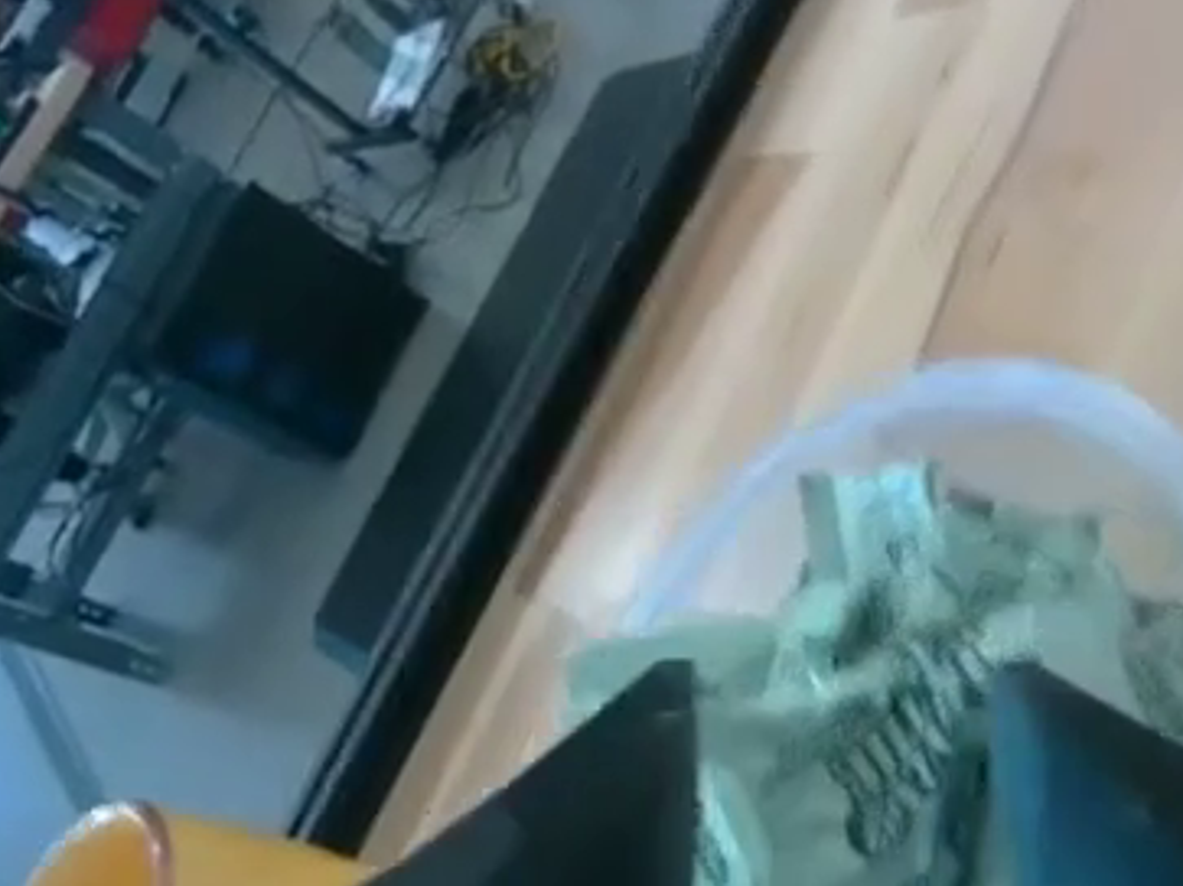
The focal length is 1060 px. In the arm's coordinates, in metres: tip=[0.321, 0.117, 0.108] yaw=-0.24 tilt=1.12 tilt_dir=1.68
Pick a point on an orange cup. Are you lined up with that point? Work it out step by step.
Orange cup: at (86, 884)
Spot straight below the gripper: (922, 762)
Gap right in the image: about -0.209 m
Gap up in the image: about 0.027 m, ignoring height (the point only appears below the landing spot because of the viewpoint)
Image right, in the arm's axes = (cos(yaw), sin(yaw)) = (cos(-0.24), sin(-0.24)) = (0.971, -0.238)
Image up, in the arm's axes = (-sin(yaw), cos(yaw)) = (0.238, 0.971)
Move = gap right * image right + gap up * image up = -0.209 * (0.971, -0.238) + 0.027 * (0.238, 0.971) = (-0.197, 0.076) m
New position = tip + move = (0.321, 0.117) + (-0.197, 0.076) = (0.124, 0.193) m
Length of the move = sqrt((-0.197)^2 + 0.076^2) = 0.211 m
Lined up (within 0.02 m)? 0.211 >= 0.02, so no
